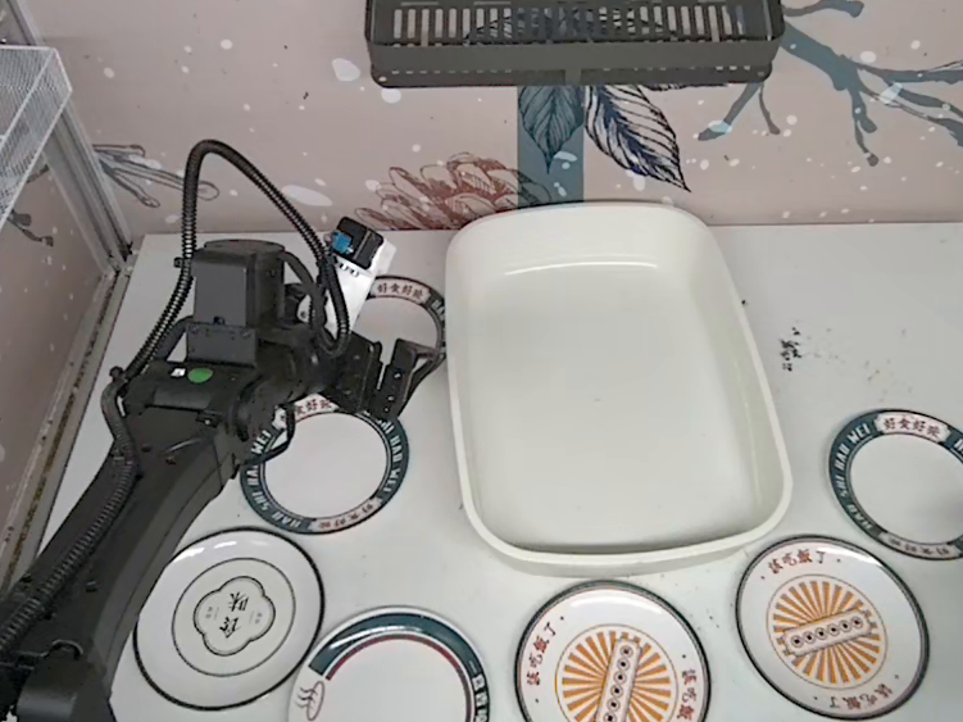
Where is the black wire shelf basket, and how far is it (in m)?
(439, 17), 0.956 m
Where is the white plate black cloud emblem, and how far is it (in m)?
(227, 618), 0.905 m
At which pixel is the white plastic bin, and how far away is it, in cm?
(613, 403), 105.9 cm
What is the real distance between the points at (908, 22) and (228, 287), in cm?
81.9
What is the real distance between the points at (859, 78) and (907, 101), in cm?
7.5
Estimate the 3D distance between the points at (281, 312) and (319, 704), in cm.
39.2
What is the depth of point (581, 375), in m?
1.071
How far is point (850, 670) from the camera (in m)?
0.866
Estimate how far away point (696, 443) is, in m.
1.023
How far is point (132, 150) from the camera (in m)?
1.180
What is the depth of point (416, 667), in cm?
87.0
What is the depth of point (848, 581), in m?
0.923
